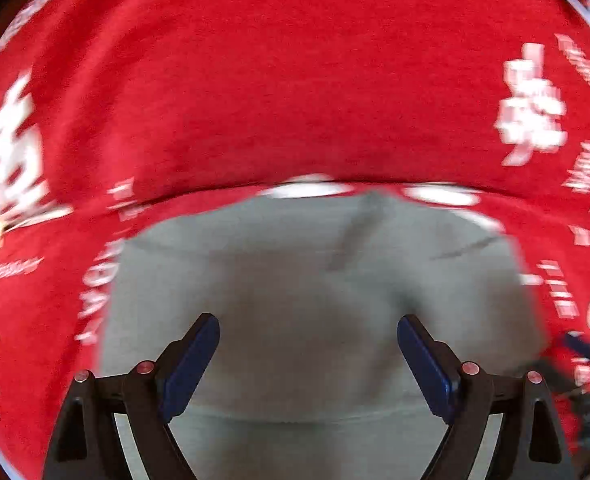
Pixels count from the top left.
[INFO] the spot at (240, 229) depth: 251mm
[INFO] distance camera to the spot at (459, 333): 168mm
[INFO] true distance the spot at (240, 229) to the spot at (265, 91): 137mm
